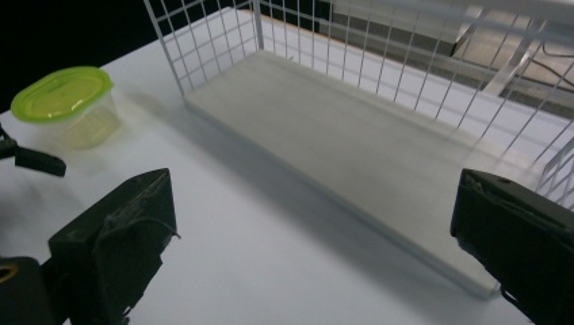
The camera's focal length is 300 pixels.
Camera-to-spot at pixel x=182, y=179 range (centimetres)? 32.1
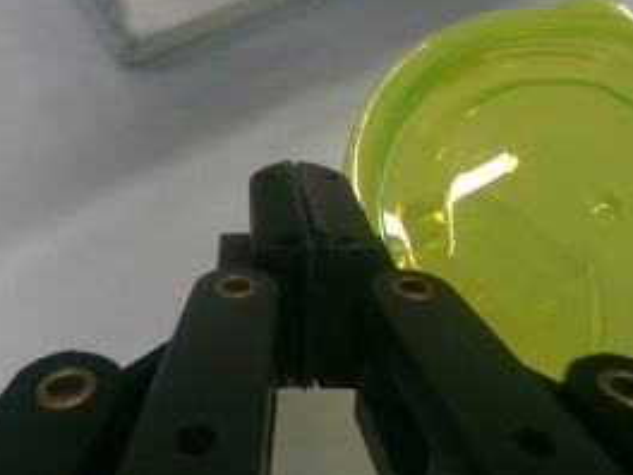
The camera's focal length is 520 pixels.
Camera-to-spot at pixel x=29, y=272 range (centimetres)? 14.6
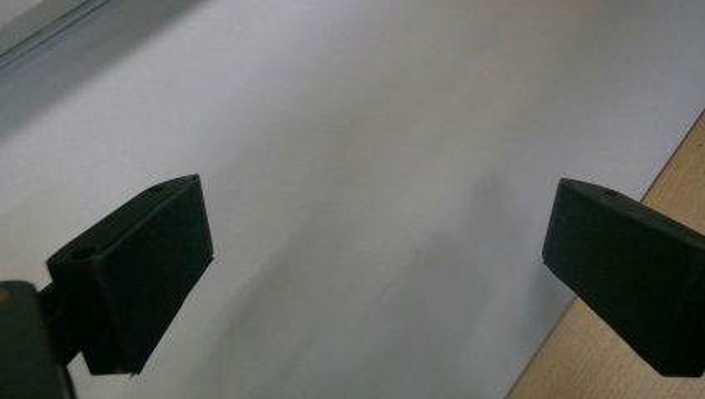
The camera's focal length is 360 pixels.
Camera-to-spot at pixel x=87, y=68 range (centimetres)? 16.9
